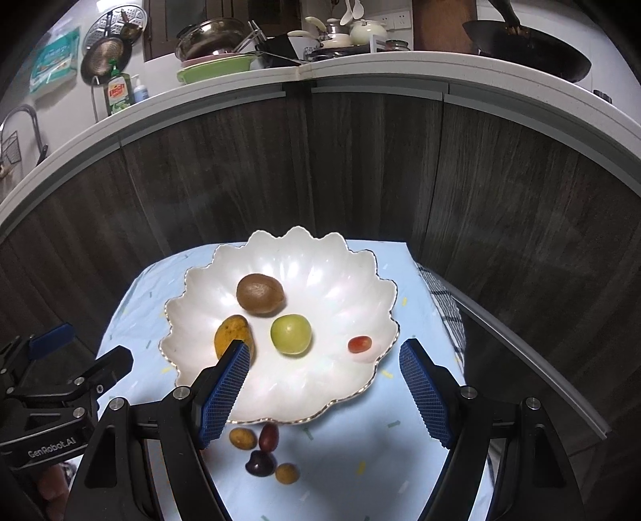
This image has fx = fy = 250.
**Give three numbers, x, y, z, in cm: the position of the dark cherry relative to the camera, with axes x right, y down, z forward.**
[-6.0, 17.8, 17.9]

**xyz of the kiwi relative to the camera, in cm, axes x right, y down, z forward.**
[-7.9, 2.5, 30.4]

